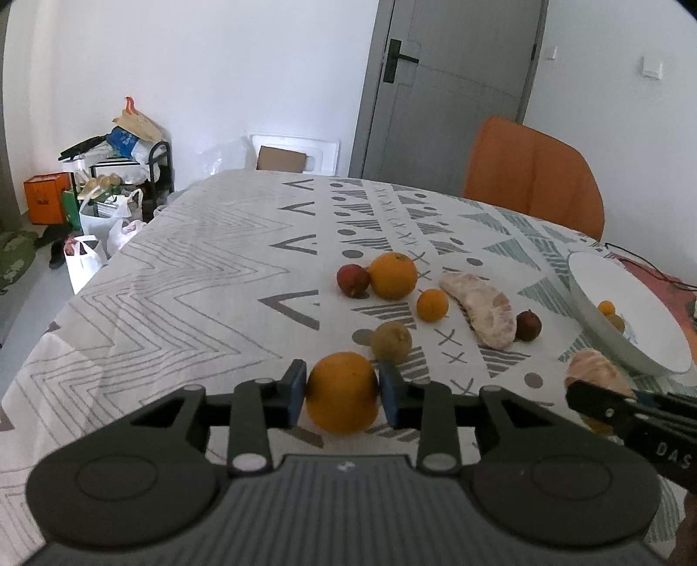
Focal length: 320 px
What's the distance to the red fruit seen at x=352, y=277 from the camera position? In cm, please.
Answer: The camera is 24.6 cm from the red fruit seen at x=352, y=277.
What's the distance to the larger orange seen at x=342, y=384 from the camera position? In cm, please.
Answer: The camera is 13.3 cm from the larger orange seen at x=342, y=384.
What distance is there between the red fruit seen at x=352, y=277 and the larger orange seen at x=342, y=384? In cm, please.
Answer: Straight line: 12.3 cm.
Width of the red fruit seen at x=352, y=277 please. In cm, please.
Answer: roughly 2.4 cm
